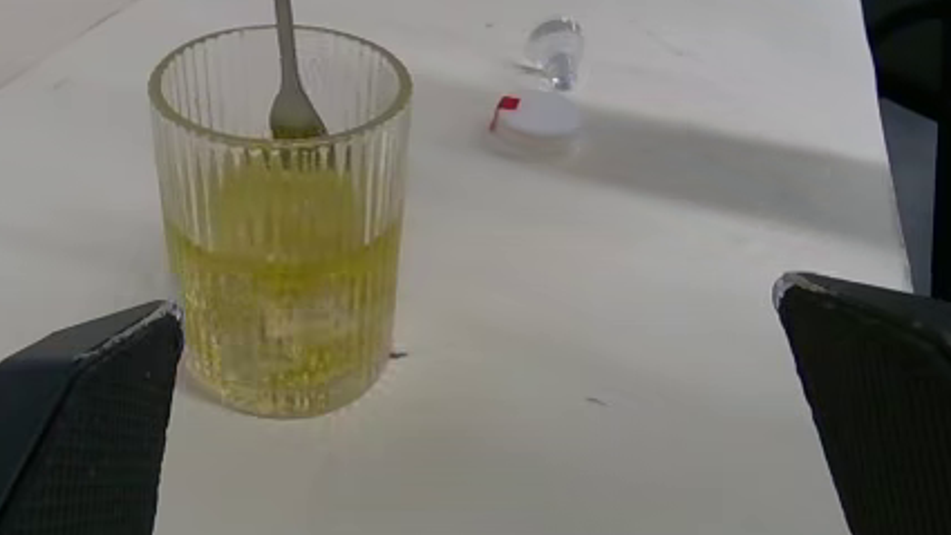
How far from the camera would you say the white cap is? 15.4 inches
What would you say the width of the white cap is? 1.5 inches
